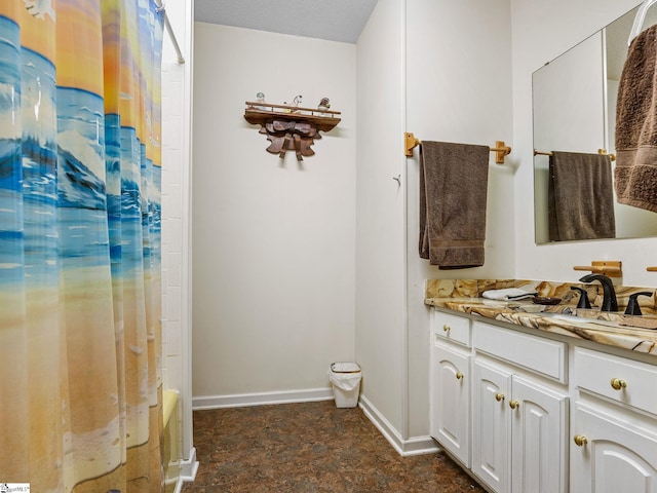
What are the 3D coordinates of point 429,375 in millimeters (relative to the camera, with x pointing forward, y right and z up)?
(1962, 539, -686)

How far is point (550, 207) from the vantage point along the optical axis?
6.12ft

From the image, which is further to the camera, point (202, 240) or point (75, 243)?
point (202, 240)

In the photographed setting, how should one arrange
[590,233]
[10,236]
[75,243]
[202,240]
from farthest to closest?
1. [202,240]
2. [590,233]
3. [75,243]
4. [10,236]

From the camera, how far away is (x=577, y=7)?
1.73 meters

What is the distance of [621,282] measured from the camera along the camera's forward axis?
1.50 meters

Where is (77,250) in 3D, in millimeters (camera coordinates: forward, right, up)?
(649, -442, -6)

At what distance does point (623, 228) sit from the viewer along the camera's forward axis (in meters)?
1.50

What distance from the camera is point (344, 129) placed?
278 centimetres

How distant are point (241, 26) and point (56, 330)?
266cm

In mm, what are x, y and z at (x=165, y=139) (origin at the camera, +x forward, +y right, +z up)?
(1751, -774, 510)

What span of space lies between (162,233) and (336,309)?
1.44m

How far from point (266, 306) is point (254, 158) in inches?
42.0

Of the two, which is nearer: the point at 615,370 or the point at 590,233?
the point at 615,370

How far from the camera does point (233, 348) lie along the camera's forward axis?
260 cm

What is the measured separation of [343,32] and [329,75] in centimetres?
30

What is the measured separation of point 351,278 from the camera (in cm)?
279

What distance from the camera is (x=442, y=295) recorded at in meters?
1.95

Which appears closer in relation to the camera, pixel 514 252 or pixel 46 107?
pixel 46 107

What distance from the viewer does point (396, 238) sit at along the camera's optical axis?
6.62ft

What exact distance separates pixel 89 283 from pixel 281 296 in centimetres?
204

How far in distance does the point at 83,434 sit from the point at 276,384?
2.09 meters

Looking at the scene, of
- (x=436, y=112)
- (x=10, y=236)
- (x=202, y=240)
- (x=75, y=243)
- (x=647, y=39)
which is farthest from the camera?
(x=202, y=240)
